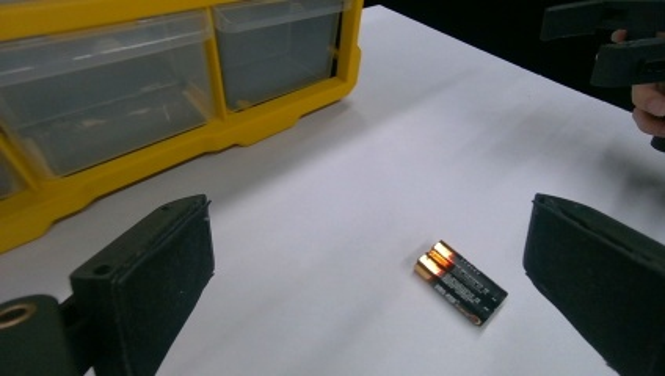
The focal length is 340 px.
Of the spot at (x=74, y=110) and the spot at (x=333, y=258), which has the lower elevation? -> It's the spot at (x=333, y=258).
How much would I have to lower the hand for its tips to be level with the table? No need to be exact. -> I'd estimate 0.10 m.
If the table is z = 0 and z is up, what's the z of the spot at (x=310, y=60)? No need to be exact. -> Its height is 0.05 m.
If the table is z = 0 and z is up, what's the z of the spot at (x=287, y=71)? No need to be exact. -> It's 0.04 m up.
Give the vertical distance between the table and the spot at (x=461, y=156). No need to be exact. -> Its height is 0.00 m.
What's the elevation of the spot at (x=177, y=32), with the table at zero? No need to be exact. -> It's 0.10 m up.
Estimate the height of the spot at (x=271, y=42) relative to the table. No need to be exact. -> Its height is 0.07 m.
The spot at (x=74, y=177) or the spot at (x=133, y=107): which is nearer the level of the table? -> It's the spot at (x=74, y=177).
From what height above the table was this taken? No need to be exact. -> It's 0.18 m up.
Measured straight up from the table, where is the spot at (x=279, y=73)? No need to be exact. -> It's 0.04 m up.
